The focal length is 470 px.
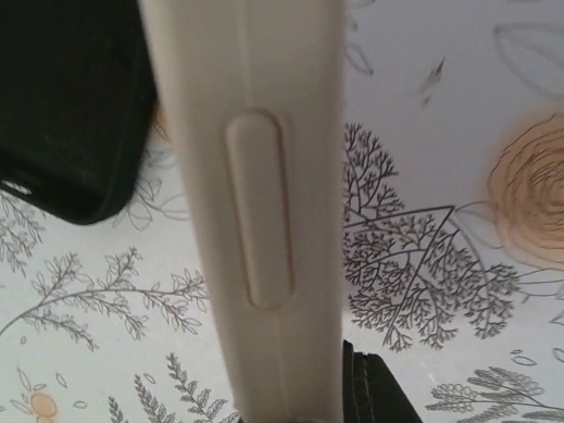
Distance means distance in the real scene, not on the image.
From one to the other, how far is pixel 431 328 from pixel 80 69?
0.435 ft

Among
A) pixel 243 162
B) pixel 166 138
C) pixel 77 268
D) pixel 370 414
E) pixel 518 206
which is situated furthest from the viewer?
pixel 77 268

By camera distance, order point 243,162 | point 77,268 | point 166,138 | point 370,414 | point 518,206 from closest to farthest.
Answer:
point 243,162
point 370,414
point 518,206
point 166,138
point 77,268

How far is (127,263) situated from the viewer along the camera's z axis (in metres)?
0.17

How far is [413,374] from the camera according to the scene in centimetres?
14.0

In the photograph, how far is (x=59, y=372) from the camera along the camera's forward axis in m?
0.19

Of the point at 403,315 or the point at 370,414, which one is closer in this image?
the point at 370,414

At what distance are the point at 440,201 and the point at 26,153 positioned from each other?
0.446 ft

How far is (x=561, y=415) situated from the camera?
0.13 m

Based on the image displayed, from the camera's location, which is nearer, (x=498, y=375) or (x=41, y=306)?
(x=498, y=375)

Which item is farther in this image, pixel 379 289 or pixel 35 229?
pixel 35 229

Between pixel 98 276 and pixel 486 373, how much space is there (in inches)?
5.27

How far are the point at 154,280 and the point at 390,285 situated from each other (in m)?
0.08

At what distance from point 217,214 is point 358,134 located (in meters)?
0.09

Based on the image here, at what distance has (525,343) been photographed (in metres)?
0.13

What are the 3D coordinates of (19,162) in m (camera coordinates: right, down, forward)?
(-0.089, -0.017, 0.166)

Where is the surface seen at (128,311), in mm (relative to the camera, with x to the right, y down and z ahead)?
(-54, 36, 171)

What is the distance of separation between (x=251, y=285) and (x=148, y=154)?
0.11 metres

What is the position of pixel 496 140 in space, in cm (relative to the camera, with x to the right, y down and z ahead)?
(5.5, -1.8, 11.6)

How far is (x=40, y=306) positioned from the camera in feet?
0.61

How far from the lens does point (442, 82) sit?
0.385 feet

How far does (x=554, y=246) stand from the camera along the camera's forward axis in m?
0.12

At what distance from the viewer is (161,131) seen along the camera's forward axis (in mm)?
149
